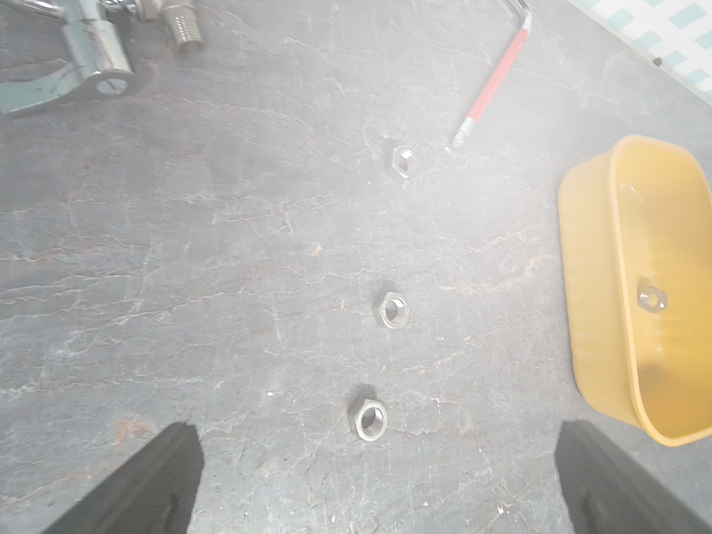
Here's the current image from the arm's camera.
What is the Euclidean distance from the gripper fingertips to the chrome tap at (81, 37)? Approx. 235 millimetres
